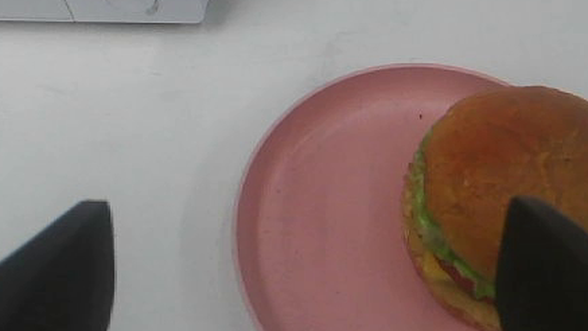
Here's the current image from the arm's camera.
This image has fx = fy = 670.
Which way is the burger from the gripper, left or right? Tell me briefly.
right

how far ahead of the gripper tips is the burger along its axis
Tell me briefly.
Around 14.8 cm to go.

